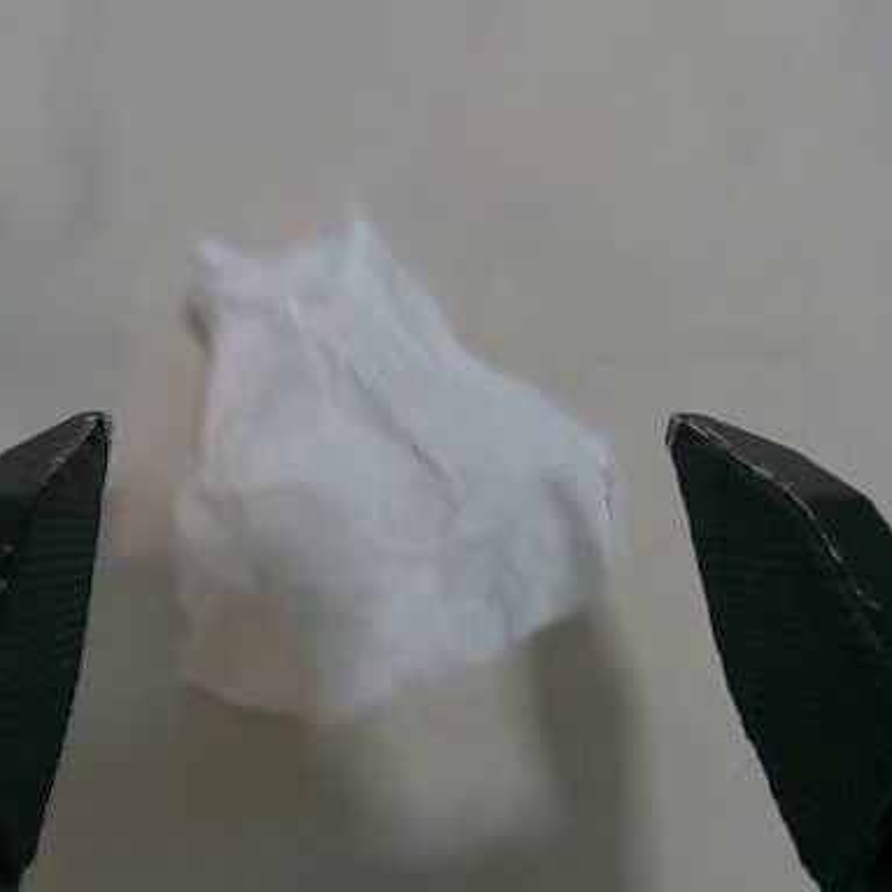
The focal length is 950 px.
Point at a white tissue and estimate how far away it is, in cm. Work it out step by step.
Pixel: (392, 513)
Endpoints: (195, 476), (611, 463)
Span in pixels = sqrt((611 - 195)^2 + (476 - 463)^2) = 416 px
Physical span ≈ 6.7 cm
Depth = focal length * physical span / span in pixels = 950 * 6.7 / 416 = 15.3 cm
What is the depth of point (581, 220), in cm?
18.4
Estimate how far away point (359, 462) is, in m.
0.15
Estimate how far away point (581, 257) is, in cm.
17.9
